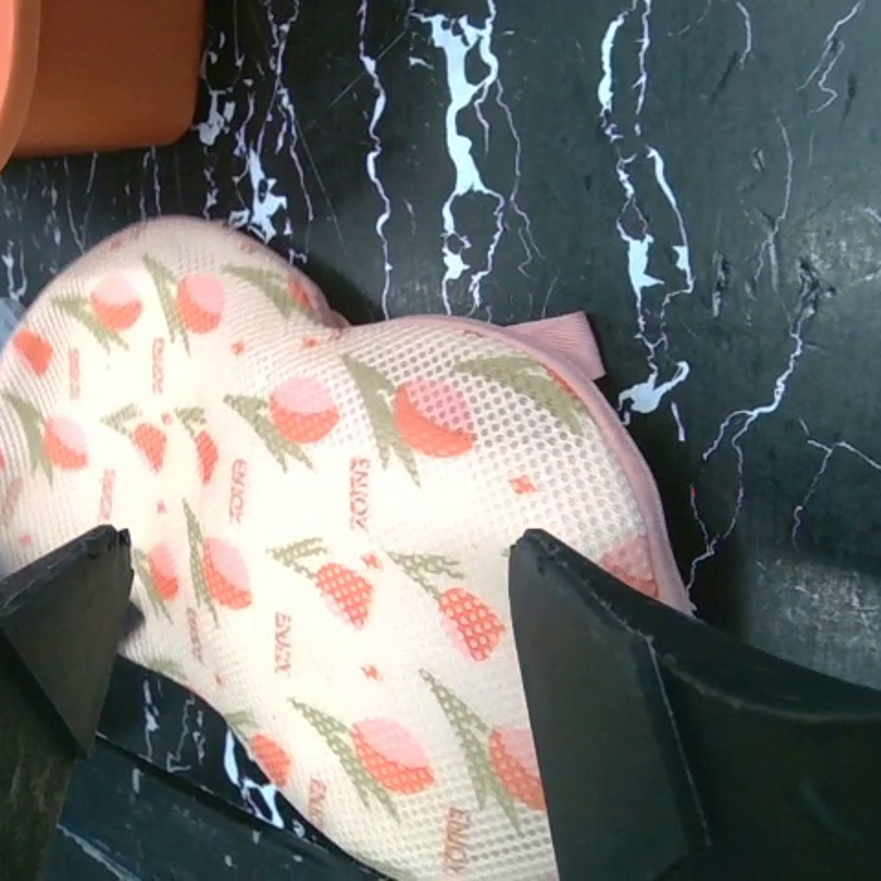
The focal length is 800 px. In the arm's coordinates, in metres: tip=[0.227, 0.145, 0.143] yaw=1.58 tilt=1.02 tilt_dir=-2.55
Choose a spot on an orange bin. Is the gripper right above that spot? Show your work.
Orange bin: pixel (92, 59)
Where the gripper would land: (531, 495)
Gap right in the picture ≈ -0.166 m
Gap up in the picture ≈ 0.149 m
Picture right, in the arm's axes = (cos(yaw), sin(yaw)) = (cos(1.58), sin(1.58)) = (-0.009, 1.000)
Picture up, in the arm's axes = (-sin(yaw), cos(yaw)) = (-1.000, -0.009)
Move = gap right × picture right + gap up × picture up = -0.166 × (-0.009, 1.000) + 0.149 × (-1.000, -0.009) = (-0.148, -0.167) m
Goal = tip + move = (0.227, 0.145) + (-0.148, -0.167) = (0.079, -0.022) m
Distance to move = √((-0.148)² + (-0.167)²) = 0.223 m
Lined up (within 0.02 m)? 0.223 ≥ 0.02, so no
